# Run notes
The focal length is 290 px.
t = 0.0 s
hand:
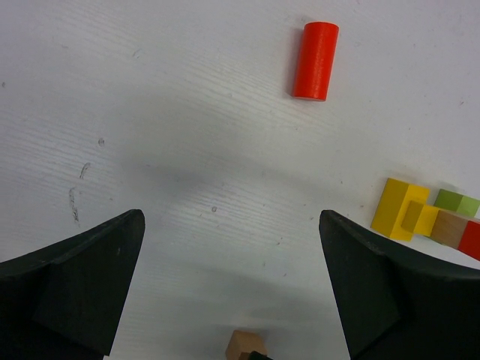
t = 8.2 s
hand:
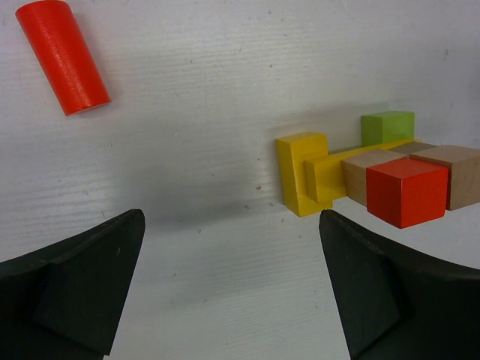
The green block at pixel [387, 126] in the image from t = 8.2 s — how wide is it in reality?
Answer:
0.8 inches
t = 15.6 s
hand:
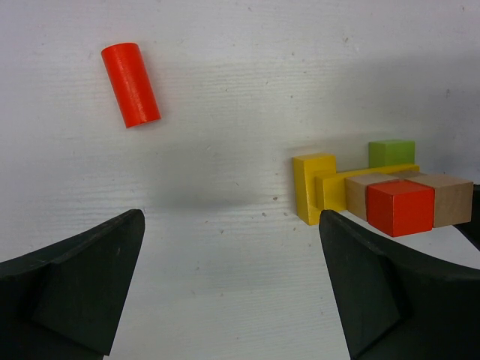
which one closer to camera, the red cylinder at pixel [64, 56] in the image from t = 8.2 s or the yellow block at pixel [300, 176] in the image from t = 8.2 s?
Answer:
the red cylinder
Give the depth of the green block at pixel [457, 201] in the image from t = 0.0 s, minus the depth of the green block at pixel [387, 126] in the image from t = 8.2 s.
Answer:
2.9 inches
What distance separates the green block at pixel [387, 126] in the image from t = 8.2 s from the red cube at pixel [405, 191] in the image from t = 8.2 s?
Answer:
3.1 inches
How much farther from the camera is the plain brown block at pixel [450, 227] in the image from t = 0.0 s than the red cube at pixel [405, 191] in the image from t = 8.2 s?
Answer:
3.8 inches
